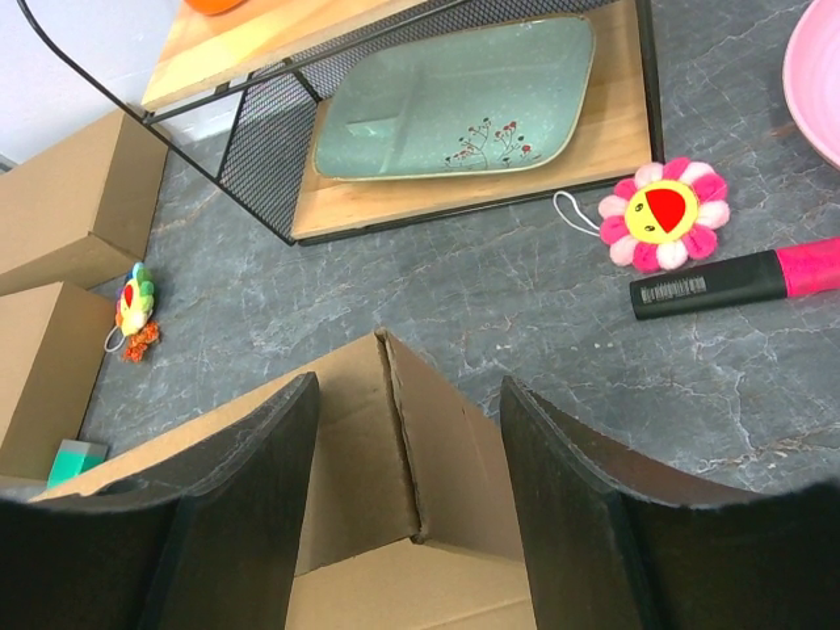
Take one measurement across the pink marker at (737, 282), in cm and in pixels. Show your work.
Physical span ≈ 2.4 cm
Opposite edges: (733, 258), (742, 304)
Span in the image = sqrt((742 - 733)^2 + (304 - 258)^2) = 47 px
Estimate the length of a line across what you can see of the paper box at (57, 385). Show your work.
Physical span ≈ 15.8 cm
Opposite edges: (57, 284), (57, 452)
Span in the image = 452 - 284 = 168 px
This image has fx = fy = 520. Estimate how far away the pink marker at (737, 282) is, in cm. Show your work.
Depth = focal length * physical span / span in the image = 520 * 2.4 / 47 = 26.6 cm
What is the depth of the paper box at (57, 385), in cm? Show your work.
Depth = focal length * physical span / span in the image = 520 * 15.8 / 168 = 48.9 cm
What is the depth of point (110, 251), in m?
0.526
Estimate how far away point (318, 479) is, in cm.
13.7
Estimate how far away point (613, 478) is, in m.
0.077
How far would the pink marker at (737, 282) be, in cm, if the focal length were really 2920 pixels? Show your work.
Depth = focal length * physical span / span in the image = 2920 * 2.4 / 47 = 149.1 cm
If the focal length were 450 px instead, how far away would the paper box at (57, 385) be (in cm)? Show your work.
Depth = focal length * physical span / span in the image = 450 * 15.8 / 168 = 42.3 cm
